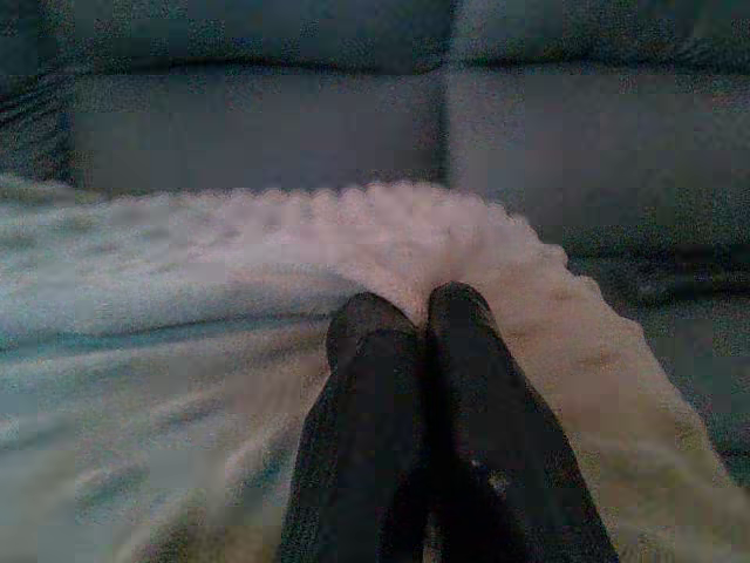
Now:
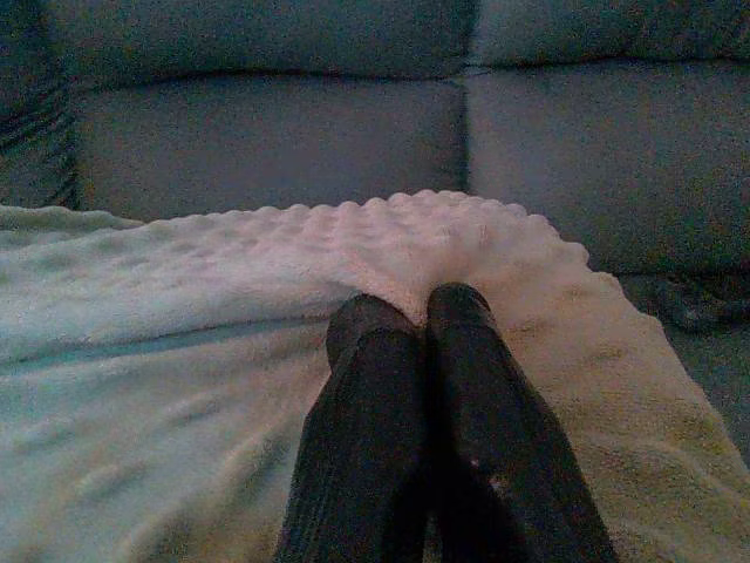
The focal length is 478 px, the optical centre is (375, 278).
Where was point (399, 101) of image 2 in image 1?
[382, 93]
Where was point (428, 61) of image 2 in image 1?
[410, 57]
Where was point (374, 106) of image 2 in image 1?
[359, 97]
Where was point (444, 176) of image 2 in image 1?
[423, 165]
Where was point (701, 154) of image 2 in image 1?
[655, 149]
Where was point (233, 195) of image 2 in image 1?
[224, 178]
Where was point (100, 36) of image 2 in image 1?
[98, 22]
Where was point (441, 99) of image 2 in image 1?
[422, 92]
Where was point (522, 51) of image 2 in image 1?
[496, 50]
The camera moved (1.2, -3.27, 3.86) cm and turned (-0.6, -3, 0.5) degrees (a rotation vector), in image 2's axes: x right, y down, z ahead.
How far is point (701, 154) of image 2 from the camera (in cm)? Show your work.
In image 1: (655, 149)
Lens distortion: small
Corrected for the turn = (655, 149) rotated by (0.6, 3, -0.5) degrees = (689, 137)
Parallax in y = 137 - 154 = -17 px
Pixels from centre = 137 - 278 = -141 px
Depth = (focal length * move down - pixels from centre * move ahead) / parallax = (478 * (-3.27) - (-141) * 3.86) / (-17) = (-1563.06 - (-544.26)) / (-17) = -1018.8 / (-17) = 59.9 cm
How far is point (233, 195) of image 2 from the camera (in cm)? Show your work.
In image 1: (224, 178)
Lens distortion: small
Corrected for the turn = (224, 178) rotated by (0.6, 3, -0.5) degrees = (250, 176)
Parallax in y = 176 - 195 = -19 px
Pixels from centre = 176 - 278 = -102 px
Depth = (focal length * move down - pixels from centre * move ahead) / parallax = (478 * (-3.27) - (-102) * 3.86) / (-19) = (-1563.06 - (-393.72)) / (-19) = -1169.34 / (-19) = 61.5 cm
